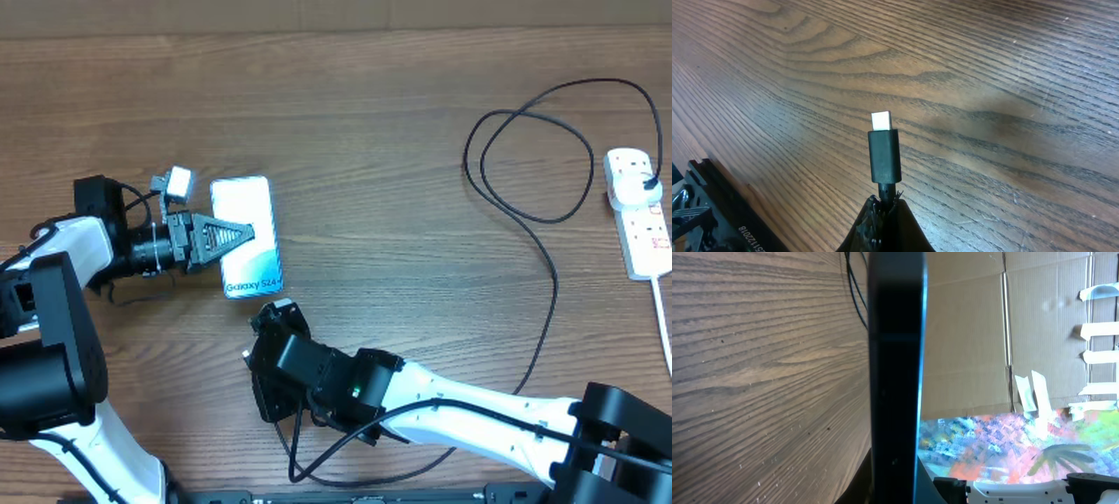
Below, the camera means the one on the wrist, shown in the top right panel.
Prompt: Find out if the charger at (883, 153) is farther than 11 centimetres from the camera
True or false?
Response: false

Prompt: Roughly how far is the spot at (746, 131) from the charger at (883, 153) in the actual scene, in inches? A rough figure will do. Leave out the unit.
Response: 9

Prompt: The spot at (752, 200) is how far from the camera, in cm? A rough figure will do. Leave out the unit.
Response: 24

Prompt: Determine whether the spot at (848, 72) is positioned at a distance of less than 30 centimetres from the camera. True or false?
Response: true

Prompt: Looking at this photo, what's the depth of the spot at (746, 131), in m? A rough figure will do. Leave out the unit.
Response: 0.25

